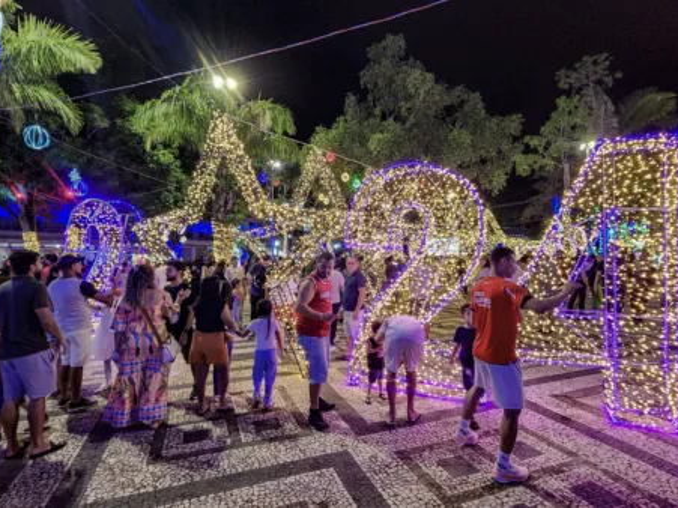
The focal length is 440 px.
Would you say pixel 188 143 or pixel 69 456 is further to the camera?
pixel 188 143

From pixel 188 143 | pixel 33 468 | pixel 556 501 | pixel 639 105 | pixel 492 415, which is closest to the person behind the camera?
pixel 556 501

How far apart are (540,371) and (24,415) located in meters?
6.70

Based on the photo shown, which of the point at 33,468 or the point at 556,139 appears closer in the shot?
the point at 33,468

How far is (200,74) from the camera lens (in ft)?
48.6

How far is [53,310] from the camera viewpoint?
16.1 ft

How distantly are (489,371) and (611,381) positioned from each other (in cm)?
207

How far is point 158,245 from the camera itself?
10381 millimetres

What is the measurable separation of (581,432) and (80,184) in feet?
61.5

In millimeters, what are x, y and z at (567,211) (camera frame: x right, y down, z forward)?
(3087, -580, 5867)

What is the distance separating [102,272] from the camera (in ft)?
36.5

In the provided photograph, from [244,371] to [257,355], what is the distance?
1.96 metres

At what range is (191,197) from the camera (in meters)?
9.23

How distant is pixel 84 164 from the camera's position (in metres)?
17.0

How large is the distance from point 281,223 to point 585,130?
1905 cm

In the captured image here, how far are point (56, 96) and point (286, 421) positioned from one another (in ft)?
37.7

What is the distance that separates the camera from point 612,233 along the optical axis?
176 inches

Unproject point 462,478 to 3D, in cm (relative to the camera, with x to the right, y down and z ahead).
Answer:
(95, 174, 336)

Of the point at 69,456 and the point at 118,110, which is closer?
the point at 69,456

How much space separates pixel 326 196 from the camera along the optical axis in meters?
18.1

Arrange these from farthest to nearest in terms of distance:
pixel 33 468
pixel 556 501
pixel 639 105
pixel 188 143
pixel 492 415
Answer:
pixel 639 105, pixel 188 143, pixel 492 415, pixel 33 468, pixel 556 501

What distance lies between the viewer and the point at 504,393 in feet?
10.8

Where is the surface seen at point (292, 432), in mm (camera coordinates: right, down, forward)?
(-460, 1757, 4300)
